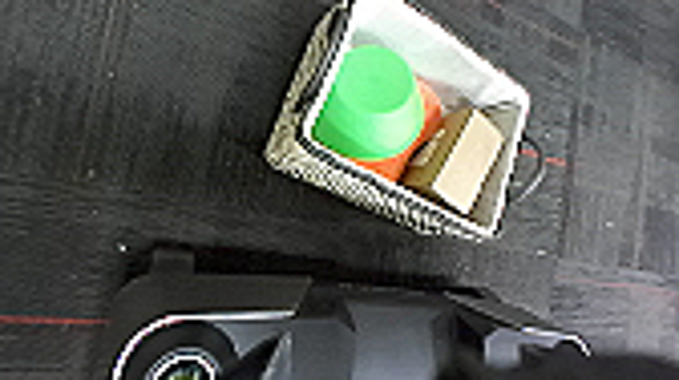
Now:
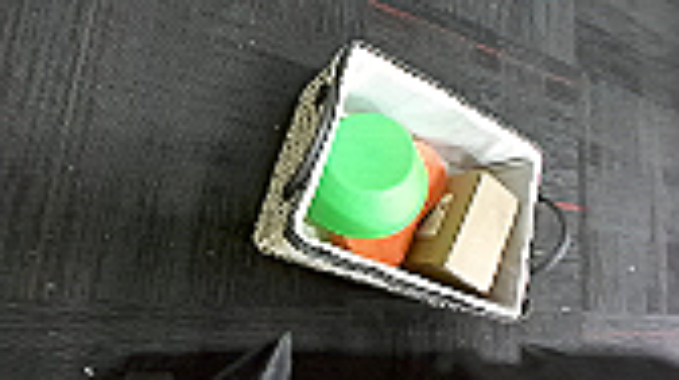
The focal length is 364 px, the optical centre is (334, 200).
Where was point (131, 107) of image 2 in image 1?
[163, 25]
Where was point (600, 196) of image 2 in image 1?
[587, 155]
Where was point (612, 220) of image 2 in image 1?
[596, 179]
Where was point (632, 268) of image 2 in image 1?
[609, 224]
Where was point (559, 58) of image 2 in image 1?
[563, 19]
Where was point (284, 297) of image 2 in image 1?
[289, 208]
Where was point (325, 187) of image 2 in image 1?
[330, 108]
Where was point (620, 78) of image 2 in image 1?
[622, 45]
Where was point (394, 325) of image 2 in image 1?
[383, 245]
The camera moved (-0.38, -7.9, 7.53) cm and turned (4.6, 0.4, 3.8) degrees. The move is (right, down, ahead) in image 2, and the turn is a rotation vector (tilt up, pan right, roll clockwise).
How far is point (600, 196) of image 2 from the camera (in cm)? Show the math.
Same point in image 1: (587, 155)
Lens distortion: small
Without the rotation = (587, 155) rotated by (-4.6, -0.4, -3.8) degrees = (579, 168)
Parallax in y = 168 - 196 = -28 px
Pixels from centre = 168 - 200 = -32 px
Depth = (focal length * move down - pixels from centre * move ahead) / parallax = (364 * (-7.9) - (-32) * 7.53) / (-28) = (-2875.6 - (-240.96)) / (-28) = -2634.64 / (-28) = 94.1 cm
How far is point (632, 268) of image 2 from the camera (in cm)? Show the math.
Same point in image 1: (609, 224)
Lens distortion: small
Without the rotation = (609, 224) rotated by (-4.6, -0.4, -3.8) degrees = (609, 235)
Parallax in y = 235 - 268 = -33 px
Pixels from centre = 235 - 200 = 35 px
Depth = (focal length * move down - pixels from centre * move ahead) / parallax = (364 * (-7.9) - 35 * 7.53) / (-33) = (-2875.6 - 263.55) / (-33) = -3139.15 / (-33) = 95.1 cm
